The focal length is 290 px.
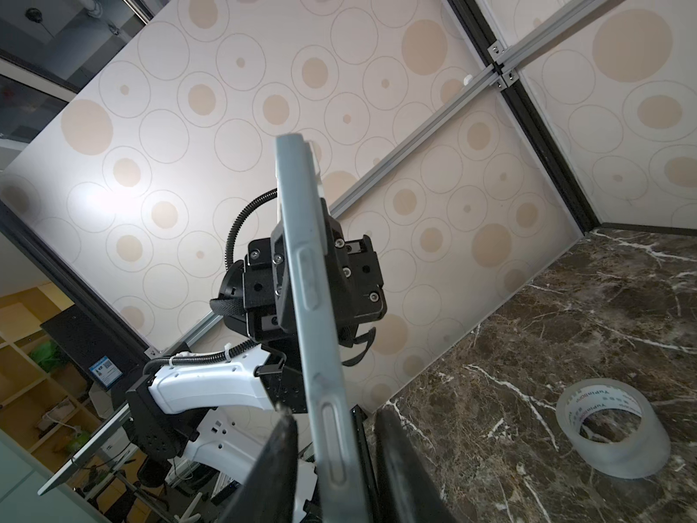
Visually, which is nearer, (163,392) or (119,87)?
(163,392)

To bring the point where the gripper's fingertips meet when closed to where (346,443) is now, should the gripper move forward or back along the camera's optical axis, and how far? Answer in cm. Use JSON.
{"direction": "back", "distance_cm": 2.2}

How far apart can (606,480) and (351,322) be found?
0.408 metres

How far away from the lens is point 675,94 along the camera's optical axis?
0.465 m

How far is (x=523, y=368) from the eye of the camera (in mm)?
553

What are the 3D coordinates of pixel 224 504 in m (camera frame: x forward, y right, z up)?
(0.891, -0.388, -0.701)

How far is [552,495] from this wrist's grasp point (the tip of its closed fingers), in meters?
0.456

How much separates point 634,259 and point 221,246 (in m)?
0.841

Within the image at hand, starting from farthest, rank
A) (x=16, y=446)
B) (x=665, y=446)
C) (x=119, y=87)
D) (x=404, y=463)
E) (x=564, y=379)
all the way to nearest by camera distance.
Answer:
(x=16, y=446) > (x=119, y=87) > (x=564, y=379) > (x=665, y=446) > (x=404, y=463)

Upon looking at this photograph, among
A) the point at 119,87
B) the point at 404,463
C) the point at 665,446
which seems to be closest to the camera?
the point at 404,463

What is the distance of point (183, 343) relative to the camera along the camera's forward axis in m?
0.680

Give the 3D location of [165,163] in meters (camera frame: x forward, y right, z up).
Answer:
(0.626, -0.404, 0.201)

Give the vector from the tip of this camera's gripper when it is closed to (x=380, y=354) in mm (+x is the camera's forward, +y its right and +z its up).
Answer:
(674, 84, -176)

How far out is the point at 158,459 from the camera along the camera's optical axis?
373 millimetres

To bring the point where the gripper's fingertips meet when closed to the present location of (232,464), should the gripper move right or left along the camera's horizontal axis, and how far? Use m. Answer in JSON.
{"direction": "left", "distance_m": 0.160}

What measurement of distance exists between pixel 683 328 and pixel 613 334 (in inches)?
2.98

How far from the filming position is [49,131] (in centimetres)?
58.7

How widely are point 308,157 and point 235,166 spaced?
24.80 inches

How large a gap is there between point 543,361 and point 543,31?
21.25 inches

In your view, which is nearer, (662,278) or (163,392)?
(163,392)

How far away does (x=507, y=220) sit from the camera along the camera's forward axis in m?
0.748

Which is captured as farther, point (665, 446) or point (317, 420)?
point (665, 446)

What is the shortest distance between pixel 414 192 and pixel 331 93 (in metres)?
0.280

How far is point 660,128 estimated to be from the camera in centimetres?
51.0

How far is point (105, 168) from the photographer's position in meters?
0.612

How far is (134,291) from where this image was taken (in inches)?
26.17

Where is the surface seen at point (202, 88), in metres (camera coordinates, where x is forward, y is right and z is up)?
(0.609, -0.313, 0.344)
